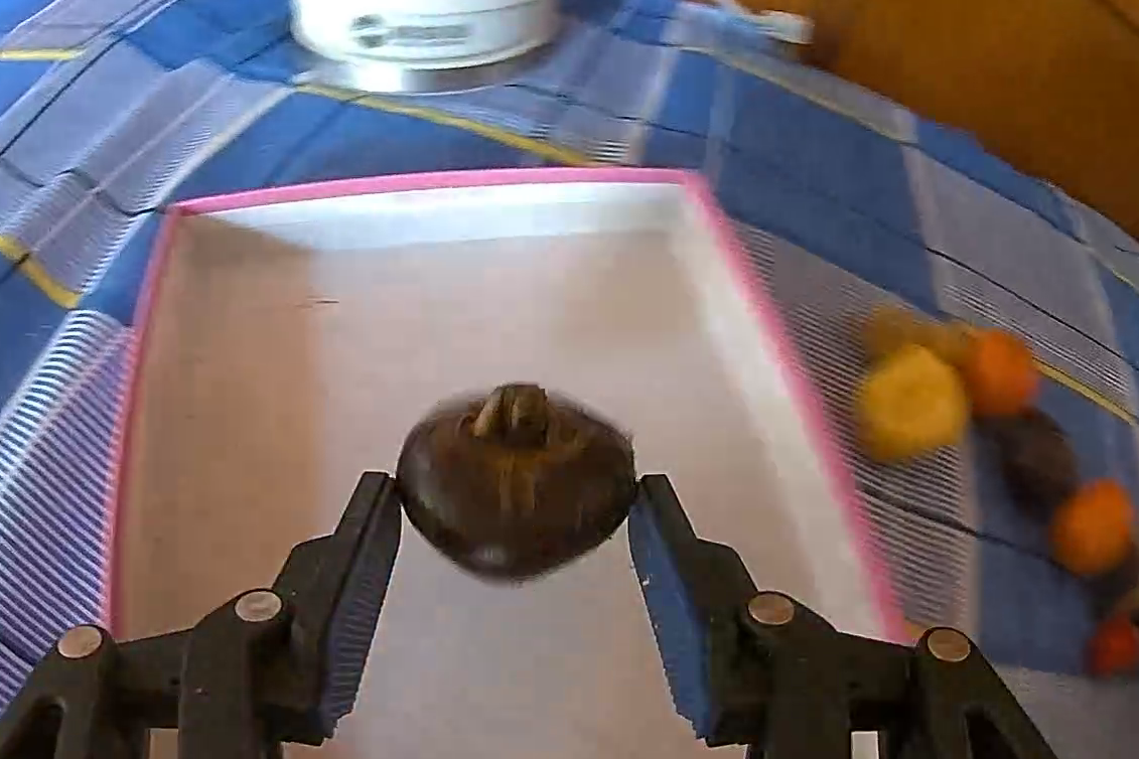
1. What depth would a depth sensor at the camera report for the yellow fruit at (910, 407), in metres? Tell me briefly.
Somewhere near 0.173 m.
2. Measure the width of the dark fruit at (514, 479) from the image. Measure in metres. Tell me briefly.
I'd put it at 0.044 m.
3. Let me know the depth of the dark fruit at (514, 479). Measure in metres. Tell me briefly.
Estimated at 0.108 m.
